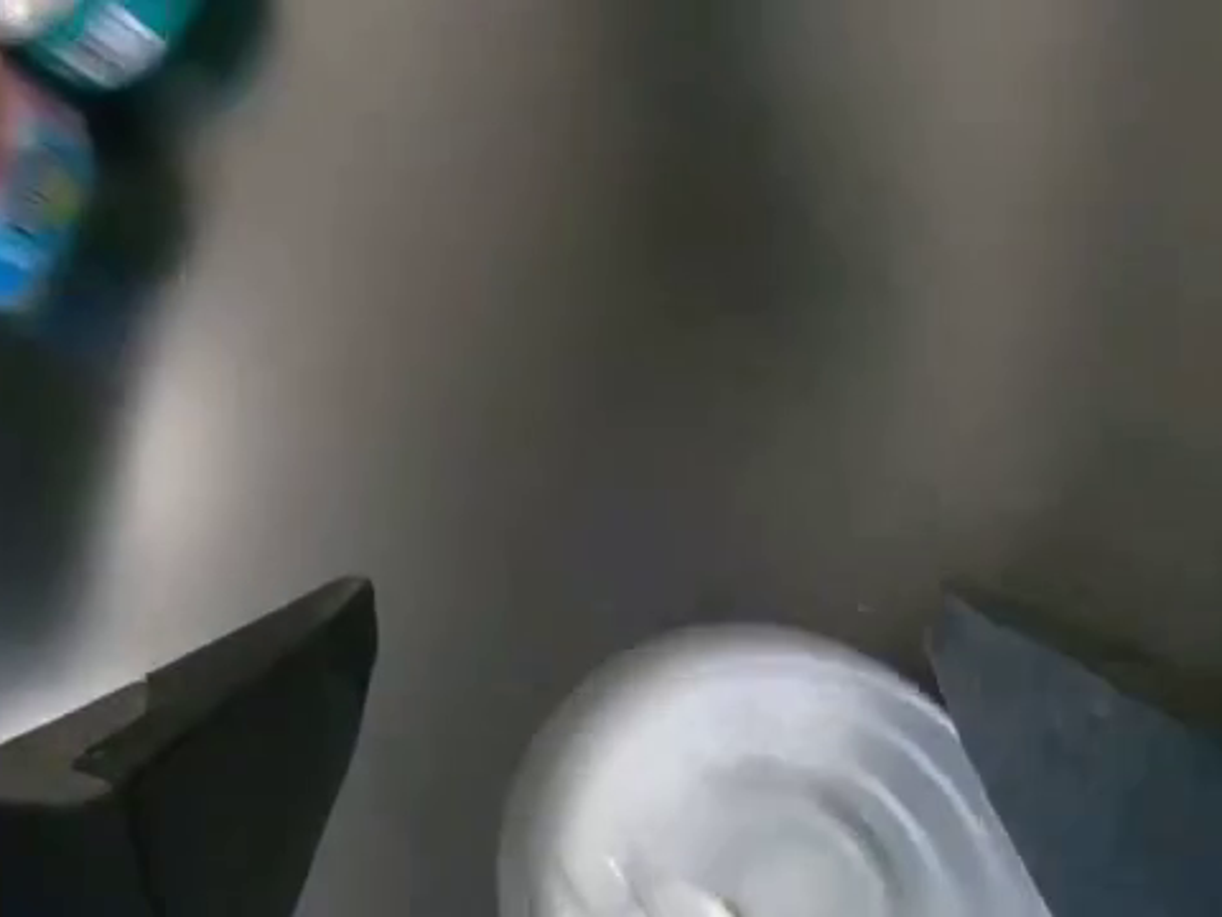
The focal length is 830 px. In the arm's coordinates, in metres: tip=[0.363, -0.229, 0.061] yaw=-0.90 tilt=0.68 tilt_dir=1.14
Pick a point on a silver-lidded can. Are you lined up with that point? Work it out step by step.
Silver-lidded can: at (739, 778)
Spot straight below the gripper: (735, 632)
Gap right in the picture ≈ 0.000 m
Gap up in the picture ≈ -0.027 m
Picture right, in the arm's axes = (cos(yaw), sin(yaw)) = (cos(-0.90), sin(-0.90)) = (0.622, -0.783)
Picture up, in the arm's axes = (-sin(yaw), cos(yaw)) = (0.783, 0.622)
Move = gap right × picture right + gap up × picture up = 0.000 × (0.622, -0.783) + (-0.027) × (0.783, 0.622) = (-0.021, -0.017) m
Goal = tip + move = (0.363, -0.229) + (-0.021, -0.017) = (0.342, -0.246) m
Length of the move = √((-0.021)² + (-0.017)²) = 0.027 m
Lined up (within 0.02 m)? 0.027 ≥ 0.02, so no
